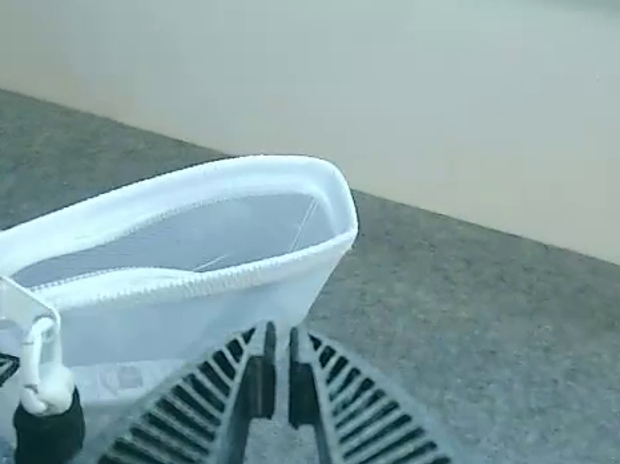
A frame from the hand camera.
Query: Please tell me the depth of the point at (x=369, y=153) as seen from the camera. Give it in centimeters.
Result: 53.3
Query: What depth does the camera see the point at (x=343, y=61) at? Give it in centimeters.
Result: 50.2
Query: How far is the point at (x=520, y=39) from where the picture was taken? Give it in centimeters.
Result: 45.5
Query: Compare the depth of the point at (x=618, y=346) and the point at (x=389, y=452). Which is farther?
Result: point at (x=618, y=346)
Query: How much is the distance from the point at (x=618, y=346) to the point at (x=369, y=153)? Give it in centimeters.
Result: 25.1
Query: If I'm looking through this camera, how far away is the point at (x=67, y=138)? Give it in centimeters.
Result: 54.2
Query: Determine whether the point at (x=610, y=181) is positioned at a distance of less than 27 cm from the camera.
Result: no
Query: Using depth, how far is the point at (x=389, y=452) from the point at (x=343, y=61)? Give it in centimeters.
Result: 44.7
